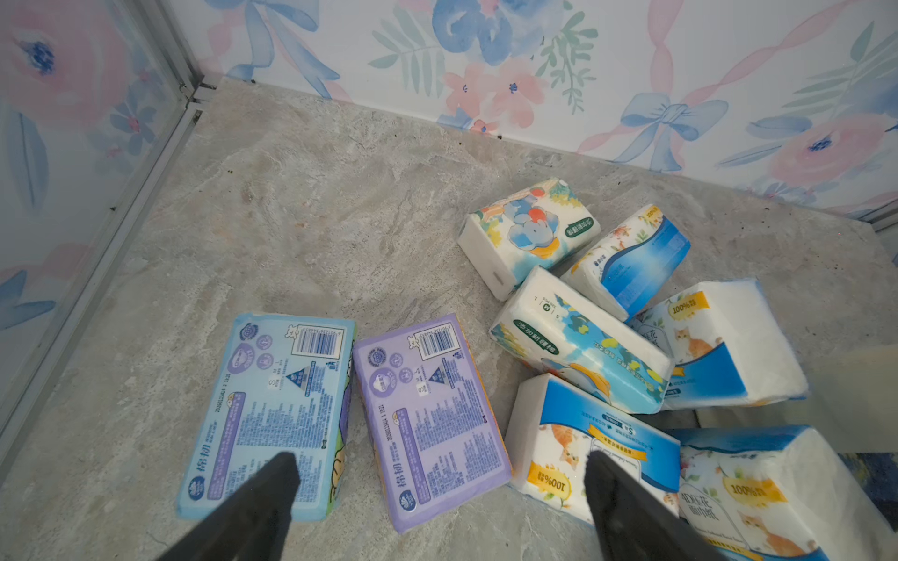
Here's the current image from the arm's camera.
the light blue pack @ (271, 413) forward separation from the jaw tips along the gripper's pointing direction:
10.3 cm
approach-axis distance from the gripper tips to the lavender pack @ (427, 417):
11.7 cm
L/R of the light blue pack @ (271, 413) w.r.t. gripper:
left
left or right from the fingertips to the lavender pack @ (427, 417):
left
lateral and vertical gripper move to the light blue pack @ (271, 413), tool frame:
left: 12.4 cm; down: 9.3 cm
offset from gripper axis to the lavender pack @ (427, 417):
left: 1.2 cm; down: 11.3 cm
